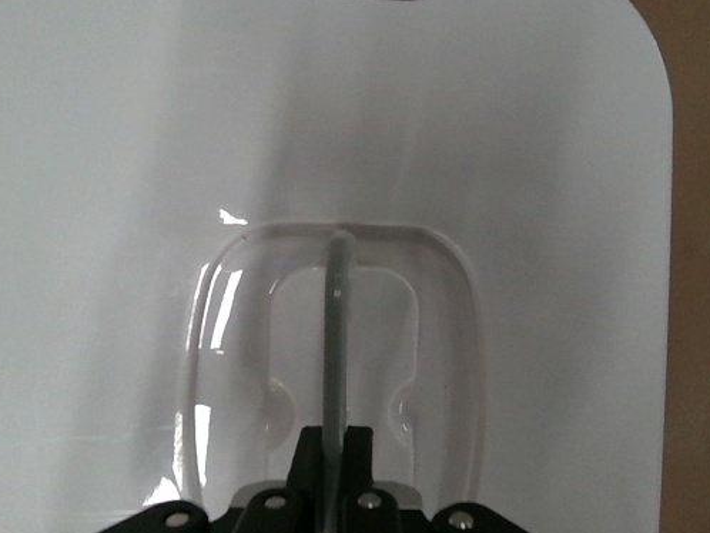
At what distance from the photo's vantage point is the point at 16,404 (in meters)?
0.178

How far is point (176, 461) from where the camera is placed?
19.7 cm

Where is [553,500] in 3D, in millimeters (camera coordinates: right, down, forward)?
(72, 85, 199)

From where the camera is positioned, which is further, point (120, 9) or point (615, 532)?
point (615, 532)

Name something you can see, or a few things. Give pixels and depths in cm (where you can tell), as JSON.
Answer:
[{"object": "clear handle", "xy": [331, 332]}, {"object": "lid", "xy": [94, 188], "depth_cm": 18.5}]

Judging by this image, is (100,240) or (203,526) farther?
(100,240)

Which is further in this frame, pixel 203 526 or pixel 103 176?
pixel 103 176

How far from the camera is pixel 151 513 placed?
11.3 cm

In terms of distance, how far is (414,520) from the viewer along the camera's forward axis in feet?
0.390

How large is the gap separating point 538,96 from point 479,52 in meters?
0.025

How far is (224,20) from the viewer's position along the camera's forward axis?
0.181 meters

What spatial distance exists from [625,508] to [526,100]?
0.150 m

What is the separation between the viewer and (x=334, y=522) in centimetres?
13.5

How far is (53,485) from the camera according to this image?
182mm

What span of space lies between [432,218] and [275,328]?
69 millimetres

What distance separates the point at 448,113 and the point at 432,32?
1.08 inches

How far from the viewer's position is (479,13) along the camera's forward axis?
181mm

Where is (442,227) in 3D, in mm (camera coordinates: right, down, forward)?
(32, -14, 200)
